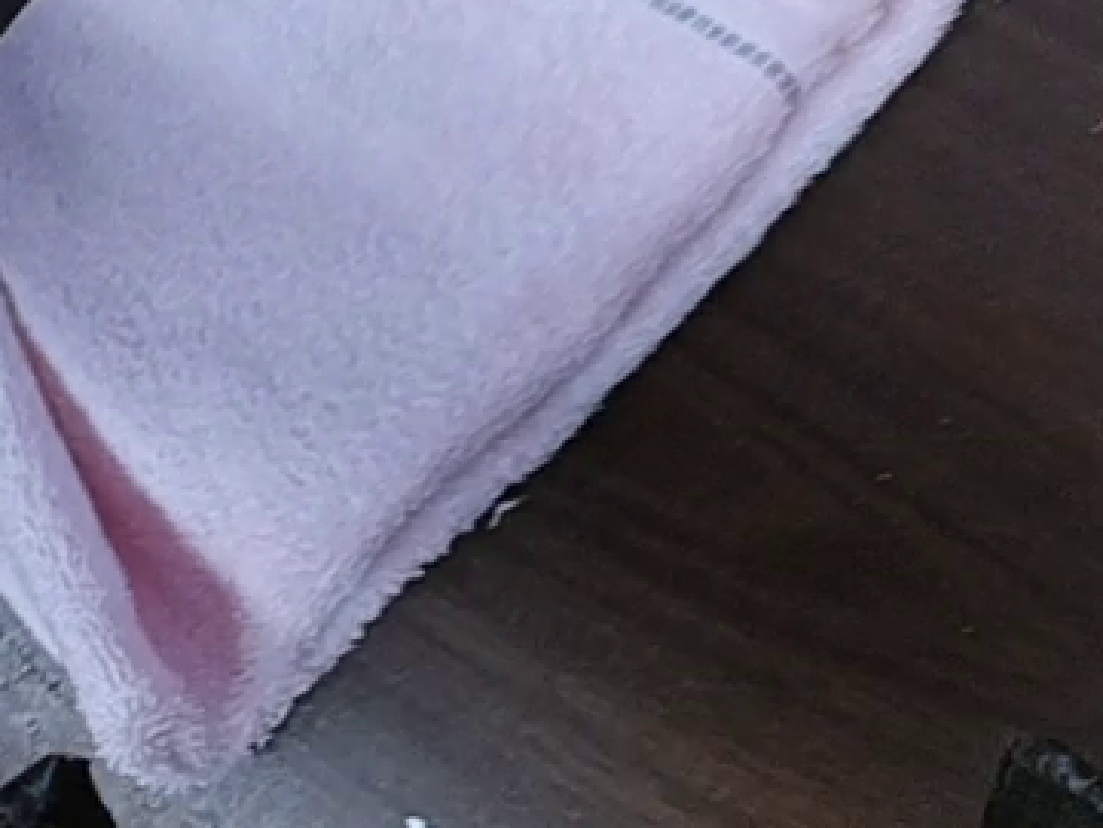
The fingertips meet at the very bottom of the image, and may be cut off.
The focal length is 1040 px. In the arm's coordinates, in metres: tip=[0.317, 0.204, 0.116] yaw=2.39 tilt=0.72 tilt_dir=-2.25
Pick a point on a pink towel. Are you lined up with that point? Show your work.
Pink towel: pixel (349, 163)
Spot straight below the gripper: (589, 707)
Gap right in the picture: about -0.045 m
Gap up in the picture: about 0.106 m
Picture right, in the arm's axes = (cos(yaw), sin(yaw)) = (cos(2.39), sin(2.39)) = (-0.731, 0.683)
Picture up, in the arm's axes = (-sin(yaw), cos(yaw)) = (-0.683, -0.731)
Move = gap right * picture right + gap up * picture up = -0.045 * (-0.731, 0.683) + 0.106 * (-0.683, -0.731) = (-0.040, -0.108) m
Target = tip + move = (0.317, 0.204) + (-0.040, -0.108) = (0.277, 0.096) m
Distance to move = sqrt((-0.040)^2 + (-0.108)^2) = 0.115 m
Lined up (within 0.02 m)? 0.115 >= 0.02, so no
